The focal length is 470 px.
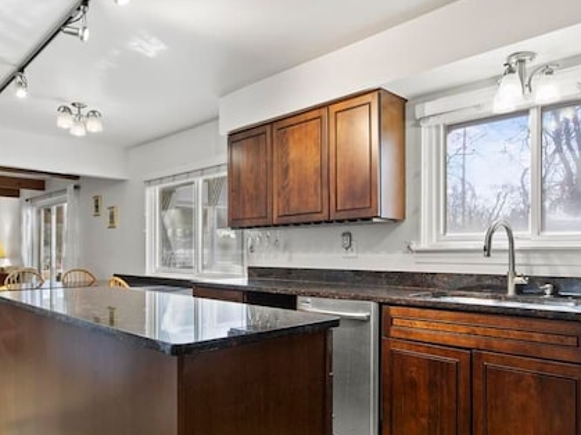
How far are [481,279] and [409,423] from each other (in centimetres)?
90

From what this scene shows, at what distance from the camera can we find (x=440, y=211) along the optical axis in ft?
9.70

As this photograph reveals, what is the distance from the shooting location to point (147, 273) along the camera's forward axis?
5.33 meters

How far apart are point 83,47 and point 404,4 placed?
6.25 feet

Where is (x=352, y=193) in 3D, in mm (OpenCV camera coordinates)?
(380, -147, 2933)

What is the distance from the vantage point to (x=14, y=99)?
3835 mm

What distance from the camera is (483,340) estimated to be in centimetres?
208

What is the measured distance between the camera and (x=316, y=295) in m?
2.70

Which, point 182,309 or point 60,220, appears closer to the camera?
point 182,309

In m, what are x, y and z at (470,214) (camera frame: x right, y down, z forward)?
(1.07, -0.02, 2.88)

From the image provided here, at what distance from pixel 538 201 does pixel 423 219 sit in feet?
2.08

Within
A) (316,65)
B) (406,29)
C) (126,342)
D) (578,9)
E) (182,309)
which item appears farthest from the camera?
(316,65)

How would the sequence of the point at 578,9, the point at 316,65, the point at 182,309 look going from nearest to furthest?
1. the point at 182,309
2. the point at 578,9
3. the point at 316,65

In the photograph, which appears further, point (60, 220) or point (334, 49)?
point (60, 220)

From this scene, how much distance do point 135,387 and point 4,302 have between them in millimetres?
1277

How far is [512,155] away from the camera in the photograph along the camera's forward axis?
2746 mm

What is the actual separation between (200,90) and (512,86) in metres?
2.29

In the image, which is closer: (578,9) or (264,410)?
(264,410)

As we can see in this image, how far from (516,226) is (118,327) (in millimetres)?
2230

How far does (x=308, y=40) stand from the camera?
2.91m

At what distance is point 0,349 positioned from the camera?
2.31 m

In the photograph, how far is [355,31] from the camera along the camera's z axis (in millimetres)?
2796

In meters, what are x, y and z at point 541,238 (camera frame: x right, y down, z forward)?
(1.31, 0.12, 2.54)
